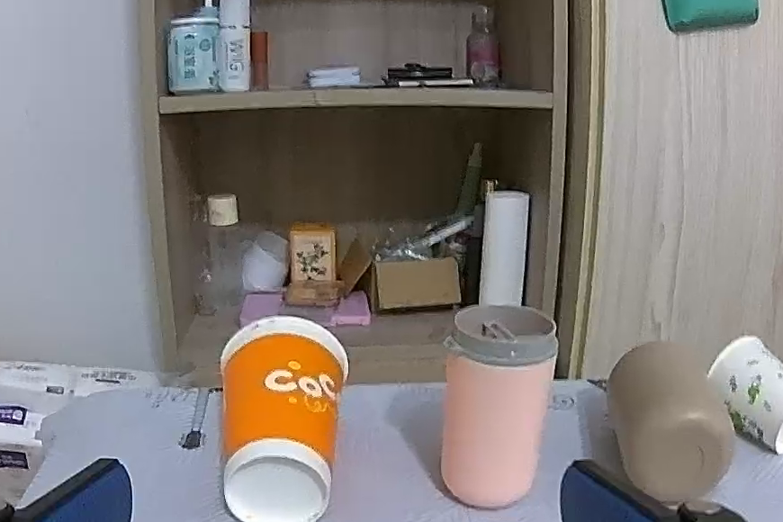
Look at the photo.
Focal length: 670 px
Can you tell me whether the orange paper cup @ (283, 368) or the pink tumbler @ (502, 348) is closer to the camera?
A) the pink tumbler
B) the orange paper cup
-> A)
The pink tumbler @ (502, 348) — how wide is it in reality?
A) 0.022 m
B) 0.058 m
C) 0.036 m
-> B)
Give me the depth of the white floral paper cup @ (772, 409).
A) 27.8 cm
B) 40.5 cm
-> B)
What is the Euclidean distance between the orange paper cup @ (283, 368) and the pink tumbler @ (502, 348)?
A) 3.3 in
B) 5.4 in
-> B)
